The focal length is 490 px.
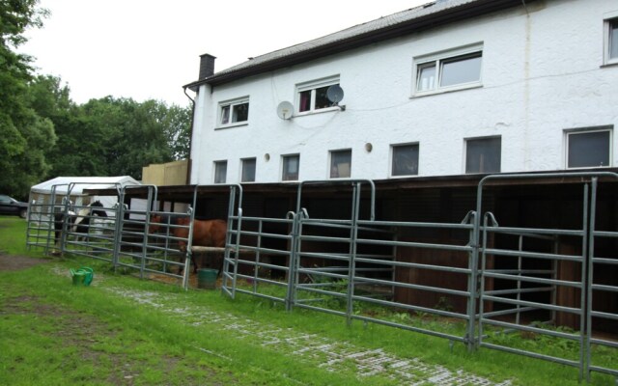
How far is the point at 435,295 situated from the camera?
937 cm

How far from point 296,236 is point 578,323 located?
187 inches

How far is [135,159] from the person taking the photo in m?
52.0

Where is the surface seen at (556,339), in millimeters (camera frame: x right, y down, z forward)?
(3512, 2075, 6918)

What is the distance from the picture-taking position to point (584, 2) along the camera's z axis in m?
10.4

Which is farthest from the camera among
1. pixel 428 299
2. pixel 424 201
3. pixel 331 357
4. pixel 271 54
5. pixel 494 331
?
pixel 271 54

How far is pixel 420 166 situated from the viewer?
12.5 meters

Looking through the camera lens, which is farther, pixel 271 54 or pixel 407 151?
pixel 271 54

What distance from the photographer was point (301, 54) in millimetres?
15766

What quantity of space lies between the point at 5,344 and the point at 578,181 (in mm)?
7370

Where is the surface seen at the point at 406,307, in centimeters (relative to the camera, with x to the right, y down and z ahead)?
(133, 156, 667)

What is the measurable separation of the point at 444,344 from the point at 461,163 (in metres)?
6.32

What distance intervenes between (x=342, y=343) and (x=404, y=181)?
11.5 ft

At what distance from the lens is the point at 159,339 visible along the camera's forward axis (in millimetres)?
6152

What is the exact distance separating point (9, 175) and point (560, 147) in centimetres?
3469

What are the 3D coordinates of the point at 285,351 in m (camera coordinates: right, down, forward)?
(-0.28, 1.89, 5.81)

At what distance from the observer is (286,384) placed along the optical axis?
15.3 feet

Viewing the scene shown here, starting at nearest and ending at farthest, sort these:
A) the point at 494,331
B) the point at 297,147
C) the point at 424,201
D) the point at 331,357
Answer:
the point at 331,357
the point at 494,331
the point at 424,201
the point at 297,147

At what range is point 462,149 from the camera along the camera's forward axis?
11758 millimetres

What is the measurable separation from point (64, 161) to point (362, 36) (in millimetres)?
41907

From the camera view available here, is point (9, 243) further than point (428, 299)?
Yes

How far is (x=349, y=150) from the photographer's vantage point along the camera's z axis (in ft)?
47.5

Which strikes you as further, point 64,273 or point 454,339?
point 64,273
